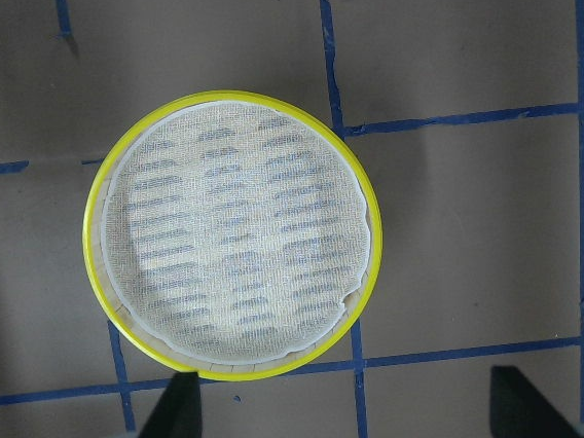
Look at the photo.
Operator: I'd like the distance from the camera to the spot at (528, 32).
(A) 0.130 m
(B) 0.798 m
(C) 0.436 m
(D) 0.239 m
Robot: (C)
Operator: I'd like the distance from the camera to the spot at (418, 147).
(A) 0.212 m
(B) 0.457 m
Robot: (B)
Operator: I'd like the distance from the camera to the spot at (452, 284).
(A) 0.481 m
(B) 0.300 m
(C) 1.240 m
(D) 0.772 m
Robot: (A)
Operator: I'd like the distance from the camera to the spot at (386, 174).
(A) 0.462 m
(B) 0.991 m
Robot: (A)
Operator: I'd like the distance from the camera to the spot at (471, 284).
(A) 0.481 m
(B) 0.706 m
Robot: (A)
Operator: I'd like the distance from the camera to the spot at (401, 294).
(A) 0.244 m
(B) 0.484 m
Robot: (B)
